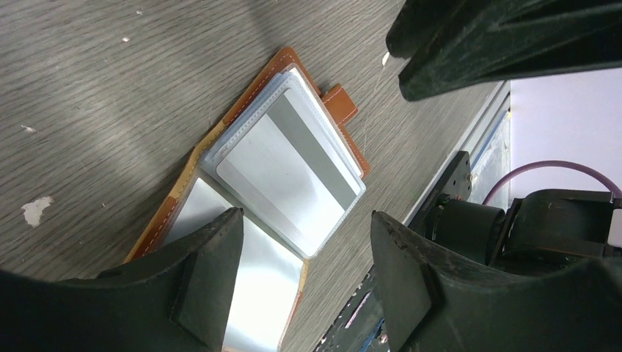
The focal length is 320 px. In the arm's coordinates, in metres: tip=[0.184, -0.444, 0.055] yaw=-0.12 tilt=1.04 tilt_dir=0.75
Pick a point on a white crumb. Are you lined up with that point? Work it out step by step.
White crumb: at (33, 208)
Where the gripper would land if lowered straight down: (276, 208)
Gap right in the picture: about -0.092 m
Gap up in the picture: about 0.015 m
Picture right, in the arm's axes = (cos(yaw), sin(yaw)) = (cos(-0.12), sin(-0.12)) = (0.993, -0.120)
Picture up, in the arm's axes = (-sin(yaw), cos(yaw)) = (0.120, 0.993)
Move = gap right * picture right + gap up * picture up = -0.092 * (0.993, -0.120) + 0.015 * (0.120, 0.993) = (-0.090, 0.026) m
Target = tip + move = (0.184, -0.444) + (-0.090, 0.026) = (0.094, -0.418) m
Distance to move = sqrt((-0.090)^2 + 0.026^2) = 0.094 m
Lined up (within 0.02 m)? 0.094 >= 0.02, so no
